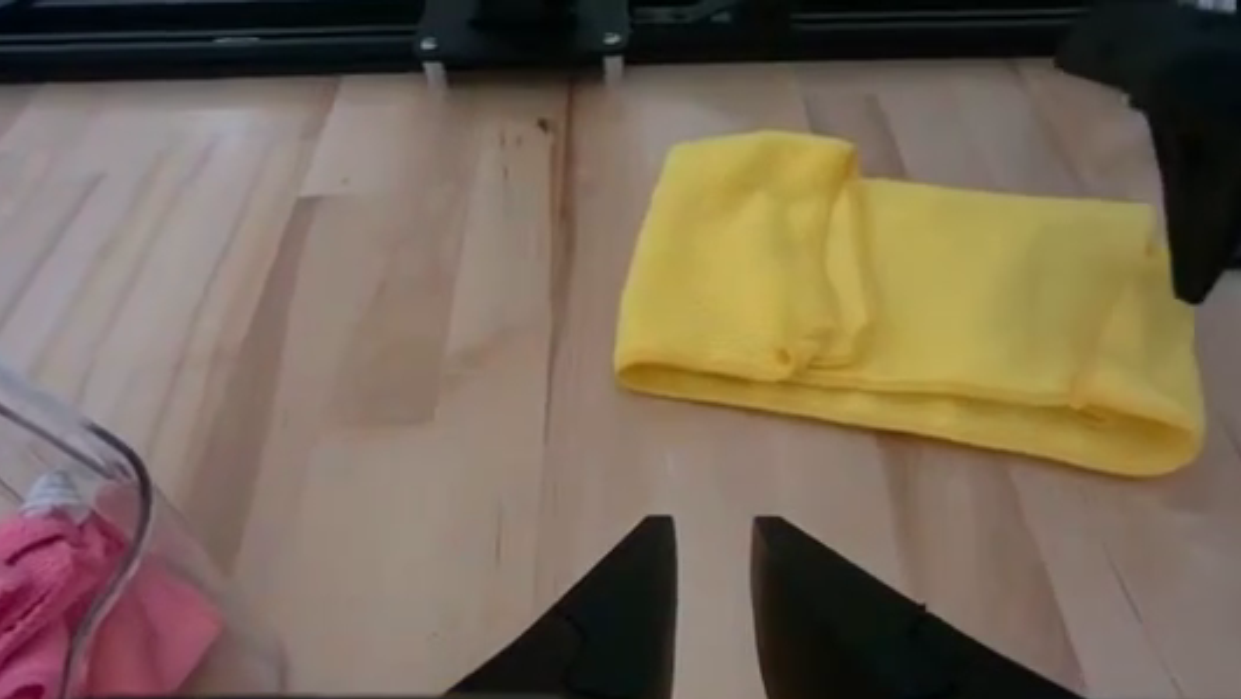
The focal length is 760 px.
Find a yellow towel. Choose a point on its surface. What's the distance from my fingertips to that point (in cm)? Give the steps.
Where the fingertips would meet: pixel (727, 559), depth ≈ 11.0 cm
Yellow towel: pixel (910, 295), depth ≈ 32.9 cm
Ahead = object depth - fingertip depth = 32.9 - 11.0 = 21.9 cm
Right of the fingertips ≈ 10.0 cm
Down from the fingertips ≈ -7.6 cm
Straight-line distance = √(ahead² + right² + down²) = √(21.9² + 10.0² + (-7.6)²) = 25.2 cm
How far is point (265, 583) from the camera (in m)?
0.270
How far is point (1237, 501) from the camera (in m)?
0.288
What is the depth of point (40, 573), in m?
0.217
